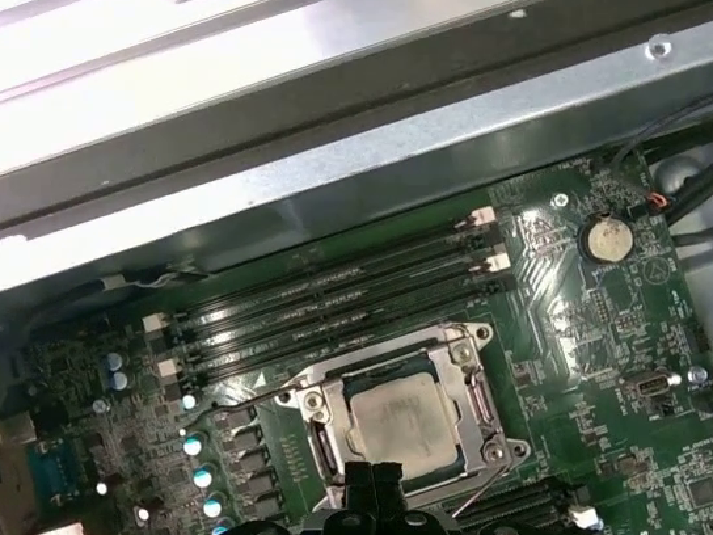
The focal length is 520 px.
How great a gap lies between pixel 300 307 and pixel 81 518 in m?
0.125

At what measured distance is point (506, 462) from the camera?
0.750 ft

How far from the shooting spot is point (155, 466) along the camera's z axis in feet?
0.756

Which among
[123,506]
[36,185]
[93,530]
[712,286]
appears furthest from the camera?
[712,286]

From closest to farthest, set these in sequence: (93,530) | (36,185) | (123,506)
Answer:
(36,185)
(93,530)
(123,506)

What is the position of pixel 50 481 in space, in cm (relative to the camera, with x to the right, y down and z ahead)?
(-13.5, 9.4, 22.0)

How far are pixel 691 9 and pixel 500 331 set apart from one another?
0.163 m

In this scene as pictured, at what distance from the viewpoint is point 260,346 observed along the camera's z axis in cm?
23.3

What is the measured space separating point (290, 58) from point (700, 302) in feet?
0.766

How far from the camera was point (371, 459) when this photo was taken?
0.741ft

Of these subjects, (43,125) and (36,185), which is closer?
(36,185)

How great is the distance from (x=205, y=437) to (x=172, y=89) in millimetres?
171

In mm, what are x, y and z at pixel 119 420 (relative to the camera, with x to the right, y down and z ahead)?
(-108, 70, 231)

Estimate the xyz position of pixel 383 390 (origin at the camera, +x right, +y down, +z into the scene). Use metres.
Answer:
(0.012, 0.053, 0.226)

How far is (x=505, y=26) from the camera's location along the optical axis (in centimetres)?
8.9

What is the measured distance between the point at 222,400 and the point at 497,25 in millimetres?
195

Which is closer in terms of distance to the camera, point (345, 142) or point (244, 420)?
point (345, 142)

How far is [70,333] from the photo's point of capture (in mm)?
232

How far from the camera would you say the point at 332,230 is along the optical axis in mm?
223

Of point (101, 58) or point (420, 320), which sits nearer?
point (420, 320)

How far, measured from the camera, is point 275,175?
8.8cm

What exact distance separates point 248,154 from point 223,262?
145 mm

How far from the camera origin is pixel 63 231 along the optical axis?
0.087m
